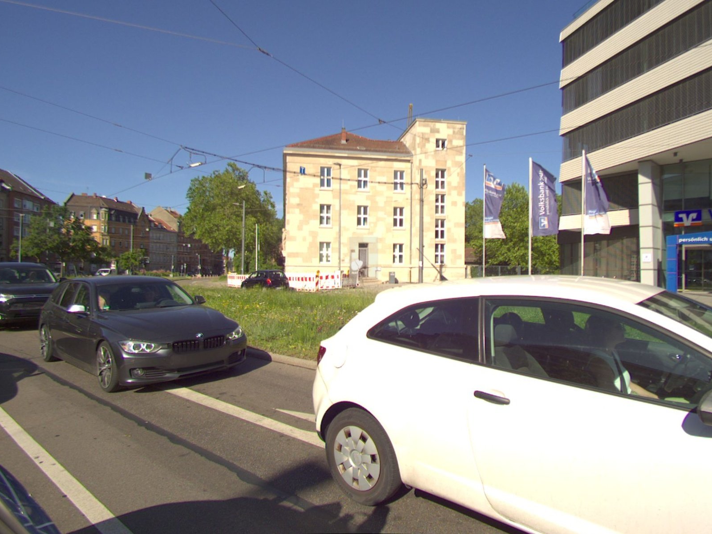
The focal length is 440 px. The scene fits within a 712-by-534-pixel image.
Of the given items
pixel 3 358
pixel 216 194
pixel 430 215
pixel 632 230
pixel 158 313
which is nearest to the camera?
pixel 158 313

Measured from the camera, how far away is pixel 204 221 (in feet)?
214

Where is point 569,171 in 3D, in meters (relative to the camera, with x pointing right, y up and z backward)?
(16.40, 7.16, -33.98)

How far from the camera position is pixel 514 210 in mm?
65808

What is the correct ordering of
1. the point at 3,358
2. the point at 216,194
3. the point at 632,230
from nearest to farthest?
the point at 3,358, the point at 632,230, the point at 216,194

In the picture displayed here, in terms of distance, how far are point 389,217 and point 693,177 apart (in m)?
23.8

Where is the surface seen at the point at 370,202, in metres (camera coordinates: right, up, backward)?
(1.37, 6.09, -42.98)

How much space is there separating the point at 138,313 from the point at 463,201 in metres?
39.9

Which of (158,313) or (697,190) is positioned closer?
(158,313)

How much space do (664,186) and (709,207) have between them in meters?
2.94

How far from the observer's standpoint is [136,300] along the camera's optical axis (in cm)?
770

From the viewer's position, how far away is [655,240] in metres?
28.3

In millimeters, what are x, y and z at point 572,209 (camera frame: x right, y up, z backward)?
(16763, 4324, -34115)

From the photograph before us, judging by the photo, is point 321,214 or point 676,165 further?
point 321,214

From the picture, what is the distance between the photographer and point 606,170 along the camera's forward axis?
3091 centimetres

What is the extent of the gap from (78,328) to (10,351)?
3.66 meters

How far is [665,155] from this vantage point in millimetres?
27112

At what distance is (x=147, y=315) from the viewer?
19.2ft

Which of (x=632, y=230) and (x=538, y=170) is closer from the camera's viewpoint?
(x=538, y=170)

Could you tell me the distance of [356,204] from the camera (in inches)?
1684

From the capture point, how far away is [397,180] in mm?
43615

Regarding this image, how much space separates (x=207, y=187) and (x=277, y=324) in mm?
65220

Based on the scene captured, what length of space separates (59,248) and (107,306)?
7733cm
